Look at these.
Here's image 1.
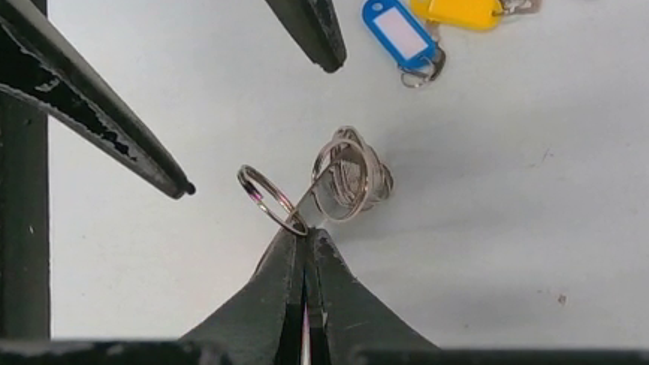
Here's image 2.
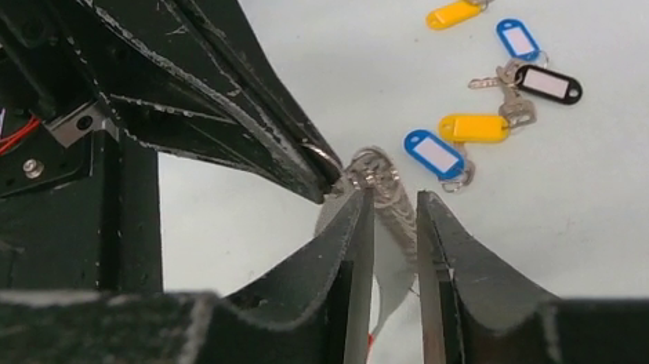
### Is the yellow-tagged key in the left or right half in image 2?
Right

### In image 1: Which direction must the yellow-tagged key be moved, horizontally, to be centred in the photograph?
Left

